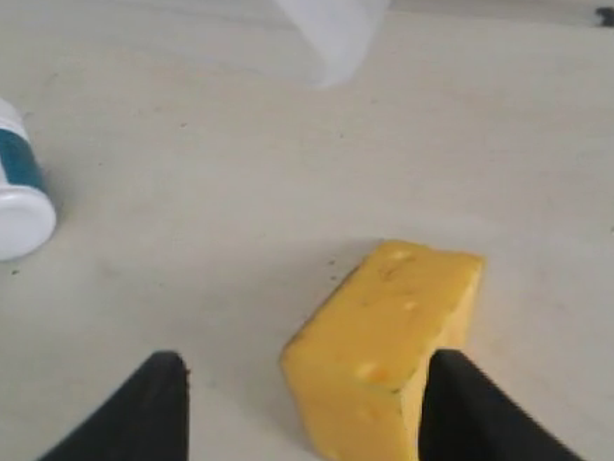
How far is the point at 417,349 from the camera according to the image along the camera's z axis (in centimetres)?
17.3

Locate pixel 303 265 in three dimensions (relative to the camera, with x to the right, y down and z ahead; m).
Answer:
(-0.001, 0.012, 0.237)

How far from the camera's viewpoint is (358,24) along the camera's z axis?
27.5cm

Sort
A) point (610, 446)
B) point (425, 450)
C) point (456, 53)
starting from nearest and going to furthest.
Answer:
point (425, 450)
point (610, 446)
point (456, 53)

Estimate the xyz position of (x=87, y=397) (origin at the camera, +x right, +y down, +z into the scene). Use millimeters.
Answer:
(-79, 60, 250)

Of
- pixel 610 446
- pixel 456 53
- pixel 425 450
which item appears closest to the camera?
pixel 425 450

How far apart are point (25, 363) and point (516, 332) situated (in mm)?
183

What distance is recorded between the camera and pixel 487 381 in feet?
0.347

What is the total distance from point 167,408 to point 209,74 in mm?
212

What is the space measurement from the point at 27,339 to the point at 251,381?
0.341ft

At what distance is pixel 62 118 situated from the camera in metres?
0.328

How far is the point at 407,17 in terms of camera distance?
266 millimetres

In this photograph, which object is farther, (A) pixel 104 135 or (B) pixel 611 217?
(A) pixel 104 135

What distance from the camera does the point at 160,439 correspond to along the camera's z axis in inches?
4.23

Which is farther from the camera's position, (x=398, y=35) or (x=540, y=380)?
(x=398, y=35)

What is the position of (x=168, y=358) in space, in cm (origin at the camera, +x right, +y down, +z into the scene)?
(-2.3, 2.1, 11.3)

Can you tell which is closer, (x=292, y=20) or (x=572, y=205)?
(x=572, y=205)

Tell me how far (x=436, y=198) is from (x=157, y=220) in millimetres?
113

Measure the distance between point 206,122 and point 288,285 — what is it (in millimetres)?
89

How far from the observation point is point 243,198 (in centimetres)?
26.1

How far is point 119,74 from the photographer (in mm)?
325

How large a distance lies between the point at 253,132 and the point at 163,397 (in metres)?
0.179

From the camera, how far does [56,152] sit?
1.047 ft
